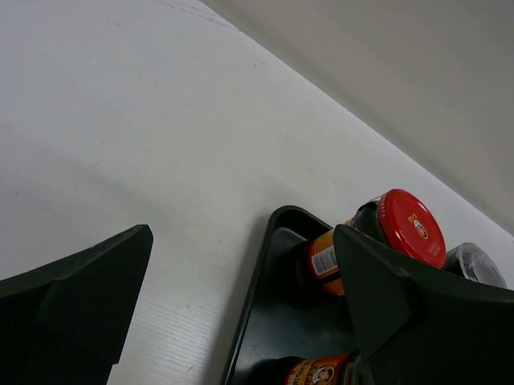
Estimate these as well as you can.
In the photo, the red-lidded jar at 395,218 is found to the right of the gripper.
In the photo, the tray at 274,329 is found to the right of the gripper.
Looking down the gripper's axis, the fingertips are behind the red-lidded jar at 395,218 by 2 inches.
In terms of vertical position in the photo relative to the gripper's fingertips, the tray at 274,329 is further down.
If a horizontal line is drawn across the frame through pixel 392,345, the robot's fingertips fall above it.
